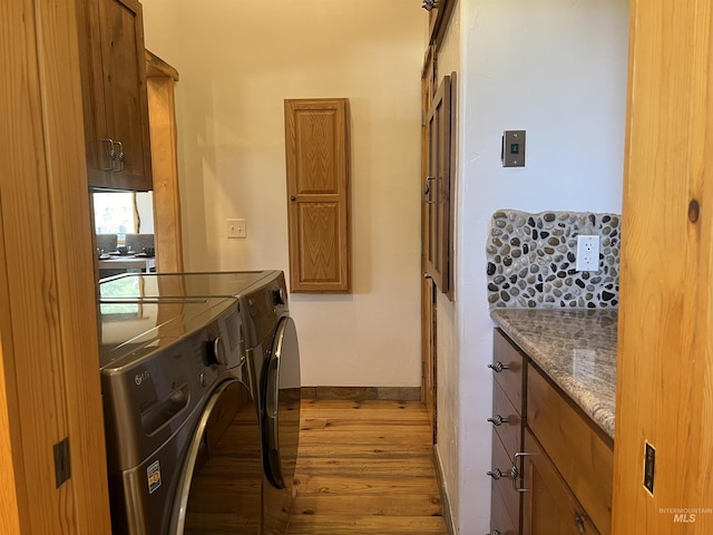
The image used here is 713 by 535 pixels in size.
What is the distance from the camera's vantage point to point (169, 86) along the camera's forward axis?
2.73m

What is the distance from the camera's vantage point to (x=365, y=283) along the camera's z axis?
2.94 metres

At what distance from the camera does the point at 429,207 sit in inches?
87.7

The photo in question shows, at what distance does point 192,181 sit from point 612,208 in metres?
2.39

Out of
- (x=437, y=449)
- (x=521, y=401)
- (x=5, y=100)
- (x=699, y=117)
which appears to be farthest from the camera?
(x=437, y=449)

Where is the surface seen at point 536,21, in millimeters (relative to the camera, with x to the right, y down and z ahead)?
(524, -715, 1341)

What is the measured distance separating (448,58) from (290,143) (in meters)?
1.31

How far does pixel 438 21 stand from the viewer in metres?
1.77

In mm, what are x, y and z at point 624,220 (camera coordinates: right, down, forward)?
(305, -54, 524)

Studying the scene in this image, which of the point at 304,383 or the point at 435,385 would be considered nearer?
the point at 435,385

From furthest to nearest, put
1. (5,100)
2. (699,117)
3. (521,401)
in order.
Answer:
(521,401)
(5,100)
(699,117)

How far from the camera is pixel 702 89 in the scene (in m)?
0.39

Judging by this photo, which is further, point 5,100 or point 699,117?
point 5,100

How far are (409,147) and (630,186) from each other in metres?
2.43

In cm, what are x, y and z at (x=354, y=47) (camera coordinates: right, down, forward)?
(-1, -134, 281)

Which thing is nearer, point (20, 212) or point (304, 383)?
point (20, 212)

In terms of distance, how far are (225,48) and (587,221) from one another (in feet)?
7.93

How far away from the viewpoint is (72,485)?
57 cm

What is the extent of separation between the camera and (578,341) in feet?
3.54

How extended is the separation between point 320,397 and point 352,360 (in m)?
0.33

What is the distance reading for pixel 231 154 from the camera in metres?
2.90

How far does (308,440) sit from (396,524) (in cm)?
79

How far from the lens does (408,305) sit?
295 centimetres
